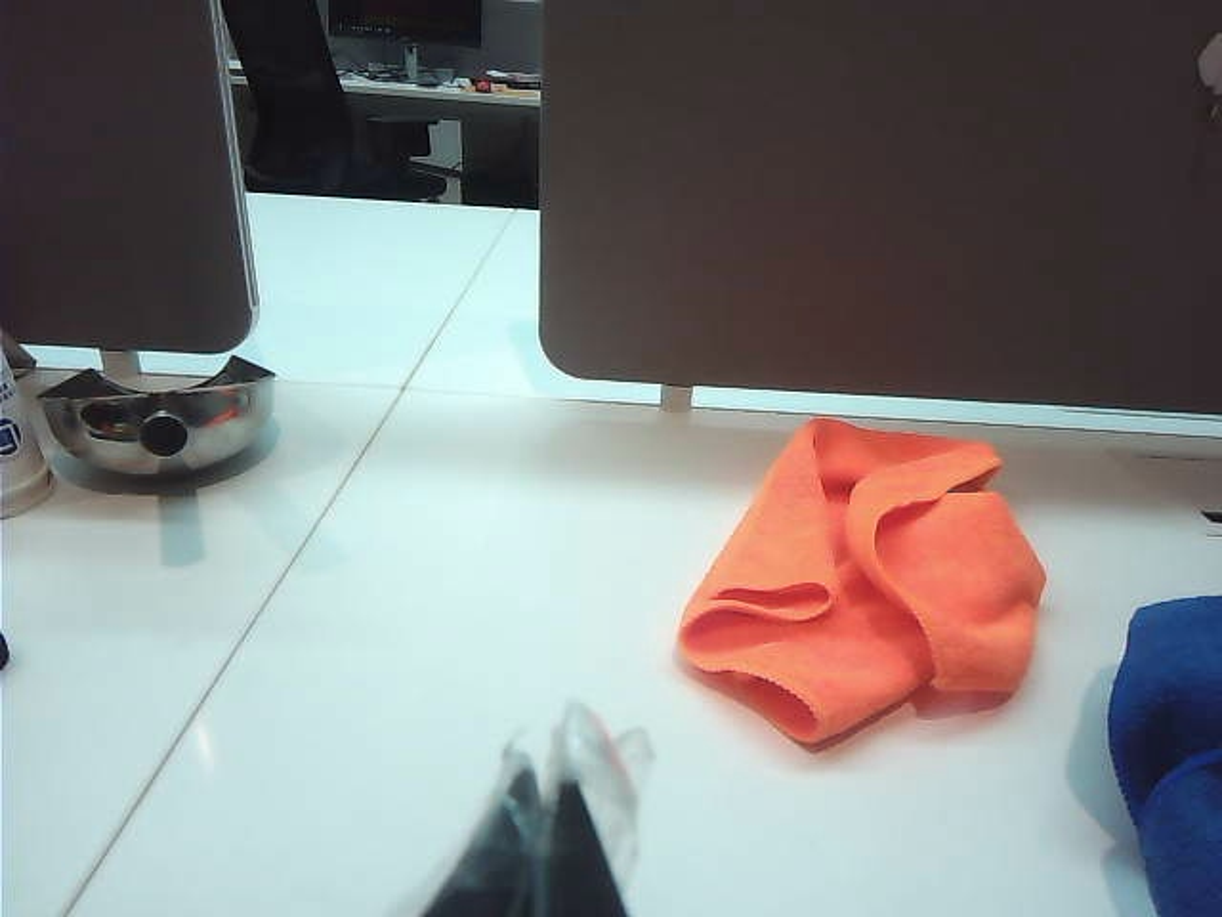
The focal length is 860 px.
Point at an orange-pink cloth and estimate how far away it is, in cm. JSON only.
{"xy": [860, 572], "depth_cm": 40.8}
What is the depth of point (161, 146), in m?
0.549
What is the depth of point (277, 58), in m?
2.644
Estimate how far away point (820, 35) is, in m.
0.521
